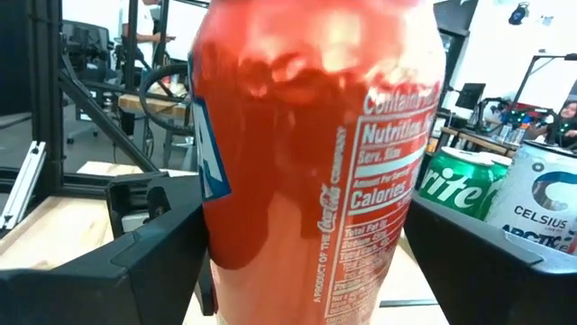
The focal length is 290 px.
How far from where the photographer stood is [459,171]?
0.307 metres

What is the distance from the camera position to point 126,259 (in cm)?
6.1

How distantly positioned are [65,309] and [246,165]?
0.040 m

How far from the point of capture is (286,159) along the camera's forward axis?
0.208 ft

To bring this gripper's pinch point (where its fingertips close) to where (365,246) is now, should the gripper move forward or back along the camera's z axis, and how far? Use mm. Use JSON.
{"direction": "back", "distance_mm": 33}

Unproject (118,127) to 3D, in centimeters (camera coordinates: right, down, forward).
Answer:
(-30.4, -5.8, 52.7)

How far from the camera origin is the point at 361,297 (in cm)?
8.5

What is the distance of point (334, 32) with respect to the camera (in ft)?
0.188

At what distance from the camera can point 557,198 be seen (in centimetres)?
23.5

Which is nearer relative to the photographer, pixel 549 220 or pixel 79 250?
pixel 549 220

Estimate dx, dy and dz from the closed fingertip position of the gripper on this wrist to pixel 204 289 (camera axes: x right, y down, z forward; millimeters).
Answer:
(-42, 31, 3)

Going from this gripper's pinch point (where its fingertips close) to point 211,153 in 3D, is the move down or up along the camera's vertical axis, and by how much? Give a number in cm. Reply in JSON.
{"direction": "up", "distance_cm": 2.0}

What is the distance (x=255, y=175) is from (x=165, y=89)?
5.293 ft

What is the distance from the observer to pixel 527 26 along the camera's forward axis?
3.400 meters

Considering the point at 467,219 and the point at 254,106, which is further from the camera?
the point at 467,219

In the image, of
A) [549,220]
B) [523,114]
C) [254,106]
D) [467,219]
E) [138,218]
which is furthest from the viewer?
[523,114]

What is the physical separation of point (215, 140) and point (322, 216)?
0.031 meters

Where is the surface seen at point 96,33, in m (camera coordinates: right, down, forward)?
(-1.635, -1.083, 2.503)

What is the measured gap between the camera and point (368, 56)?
2.27 inches

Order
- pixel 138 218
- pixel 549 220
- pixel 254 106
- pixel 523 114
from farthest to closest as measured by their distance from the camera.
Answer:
pixel 523 114 > pixel 549 220 > pixel 138 218 > pixel 254 106

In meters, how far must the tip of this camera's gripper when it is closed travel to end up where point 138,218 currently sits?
0.121

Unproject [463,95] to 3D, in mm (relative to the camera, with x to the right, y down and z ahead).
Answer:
(2256, -822, 3712)

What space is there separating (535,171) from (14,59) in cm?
74.7

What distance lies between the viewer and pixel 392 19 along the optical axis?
0.195 feet

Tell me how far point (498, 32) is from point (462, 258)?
4498mm

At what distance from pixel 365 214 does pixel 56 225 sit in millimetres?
600

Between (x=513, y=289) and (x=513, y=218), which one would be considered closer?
(x=513, y=289)
